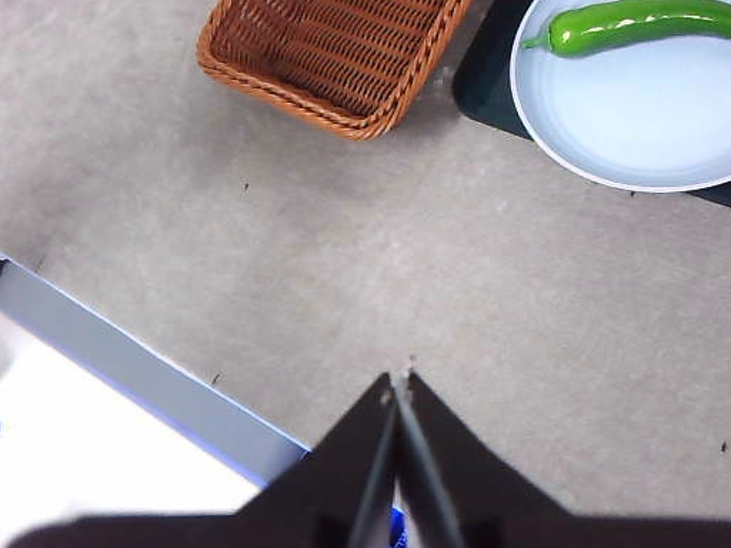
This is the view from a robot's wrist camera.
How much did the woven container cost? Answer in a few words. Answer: Can't tell from the photo.
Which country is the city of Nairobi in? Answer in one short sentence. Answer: Nairobi is in Kenya.
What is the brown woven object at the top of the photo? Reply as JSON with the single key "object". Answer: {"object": "basket"}
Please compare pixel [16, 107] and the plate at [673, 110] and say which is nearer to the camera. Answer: plate at [673, 110]
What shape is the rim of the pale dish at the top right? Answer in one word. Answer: Round
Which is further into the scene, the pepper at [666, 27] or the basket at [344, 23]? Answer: basket
